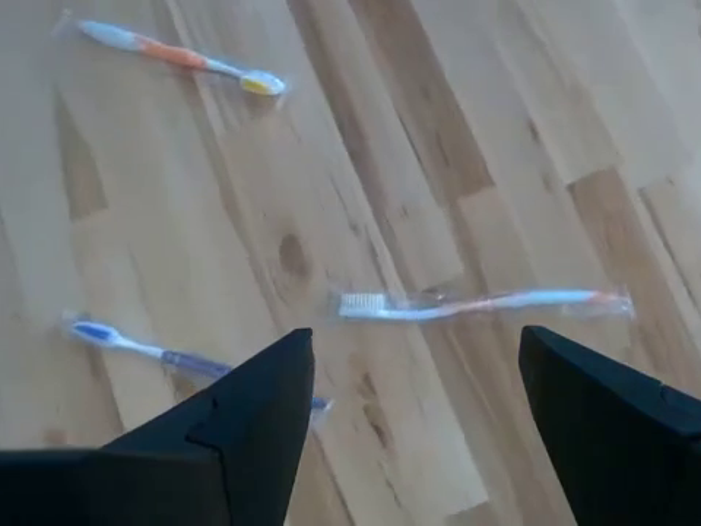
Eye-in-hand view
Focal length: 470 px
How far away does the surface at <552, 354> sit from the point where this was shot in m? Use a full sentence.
The camera is separated from the surface at <552, 354> by 0.087 m.
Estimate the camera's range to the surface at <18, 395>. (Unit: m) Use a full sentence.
The distance from the camera to the surface at <18, 395> is 0.358 m.
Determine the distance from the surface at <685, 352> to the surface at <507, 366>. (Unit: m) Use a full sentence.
The real-world distance between the surface at <685, 352> and the surface at <507, 366> is approximately 0.118 m.
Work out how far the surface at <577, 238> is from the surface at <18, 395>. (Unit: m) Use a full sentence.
The direct distance between the surface at <577, 238> and the surface at <18, 395> works out to 0.418 m.
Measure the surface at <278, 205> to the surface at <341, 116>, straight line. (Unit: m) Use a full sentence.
The vector from the surface at <278, 205> to the surface at <341, 116> has a length of 0.081 m.
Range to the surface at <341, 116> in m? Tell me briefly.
The surface at <341, 116> is at a depth of 0.351 m.
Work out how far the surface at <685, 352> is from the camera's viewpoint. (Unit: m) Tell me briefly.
The surface at <685, 352> is at a depth of 0.299 m.
